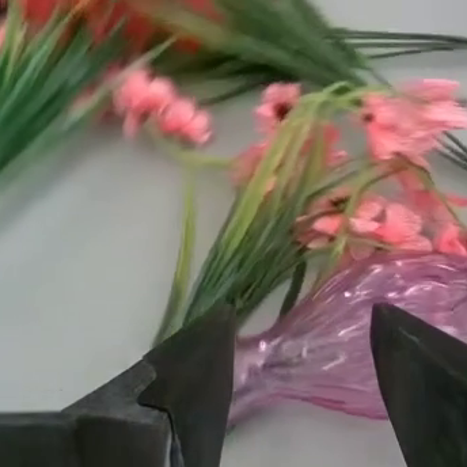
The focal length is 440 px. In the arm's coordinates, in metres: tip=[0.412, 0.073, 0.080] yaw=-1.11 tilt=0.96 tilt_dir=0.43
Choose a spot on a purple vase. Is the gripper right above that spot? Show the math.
Purple vase: pixel (304, 361)
Going straight down, the gripper lands at: (290, 376)
Offset right in the picture ≈ 0.005 m
Offset up in the picture ≈ 0.004 m
Picture right, in the arm's axes = (cos(yaw), sin(yaw)) = (cos(-1.11), sin(-1.11)) = (0.445, -0.896)
Picture up, in the arm's axes = (-sin(yaw), cos(yaw)) = (0.896, 0.445)
Move = offset right * picture right + offset up * picture up = 0.005 * (0.445, -0.896) + 0.004 * (0.896, 0.445) = (0.006, -0.003) m
Goal = tip + move = (0.412, 0.073) + (0.006, -0.003) = (0.418, 0.070) m
Length of the move = sqrt(0.006^2 + (-0.003)^2) = 0.007 m
Lined up (within 0.02 m)? 0.007 < 0.02, so yes
